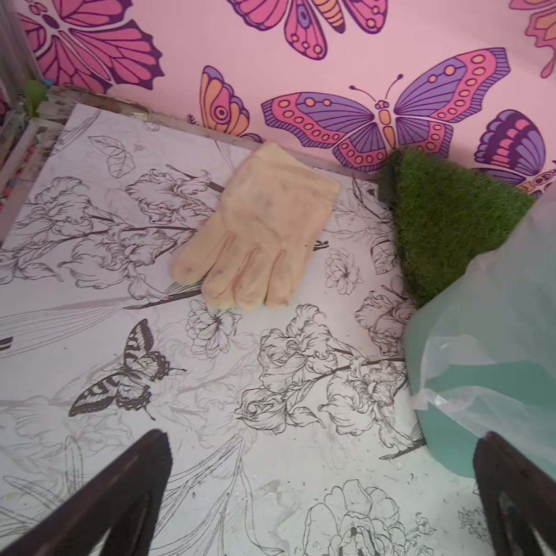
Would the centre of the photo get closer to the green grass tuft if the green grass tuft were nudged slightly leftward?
yes
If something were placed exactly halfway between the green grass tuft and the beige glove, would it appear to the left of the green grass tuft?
yes
